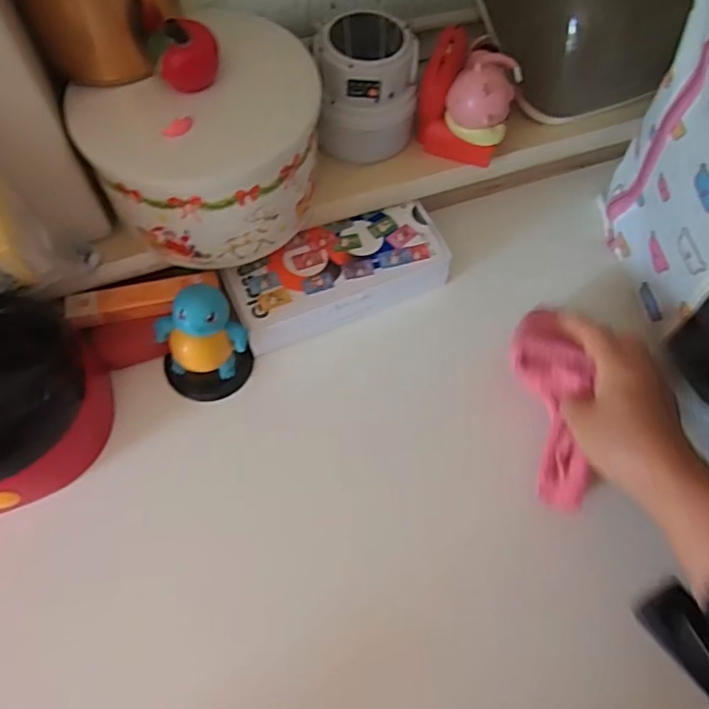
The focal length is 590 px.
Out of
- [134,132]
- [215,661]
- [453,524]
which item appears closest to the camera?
[134,132]

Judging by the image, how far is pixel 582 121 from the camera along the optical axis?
0.511 meters

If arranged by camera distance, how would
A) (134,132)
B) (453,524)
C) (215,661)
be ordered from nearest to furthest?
(134,132), (215,661), (453,524)

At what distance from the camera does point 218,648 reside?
0.458 m

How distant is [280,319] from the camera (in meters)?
0.478

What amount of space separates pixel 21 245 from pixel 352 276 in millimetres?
245

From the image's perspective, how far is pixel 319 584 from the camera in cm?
49.3

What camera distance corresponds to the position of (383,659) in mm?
478

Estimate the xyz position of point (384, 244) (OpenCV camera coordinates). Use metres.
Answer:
(0.026, -0.095, 0.512)

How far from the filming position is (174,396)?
49.4cm

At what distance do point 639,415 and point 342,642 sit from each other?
28.7 cm

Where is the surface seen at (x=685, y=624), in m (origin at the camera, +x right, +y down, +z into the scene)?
(0.191, 0.155, 0.349)

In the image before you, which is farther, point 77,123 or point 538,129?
point 538,129

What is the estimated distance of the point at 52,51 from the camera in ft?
1.254

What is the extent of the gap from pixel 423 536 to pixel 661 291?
0.908ft

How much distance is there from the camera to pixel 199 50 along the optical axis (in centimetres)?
36.9

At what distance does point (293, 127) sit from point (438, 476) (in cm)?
30.5

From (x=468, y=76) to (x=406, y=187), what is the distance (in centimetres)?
11.1

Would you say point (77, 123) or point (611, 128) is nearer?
point (77, 123)

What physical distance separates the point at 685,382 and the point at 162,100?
0.450m

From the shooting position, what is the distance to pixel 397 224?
520 mm

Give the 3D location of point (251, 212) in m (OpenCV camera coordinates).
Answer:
(-0.072, -0.099, 0.409)
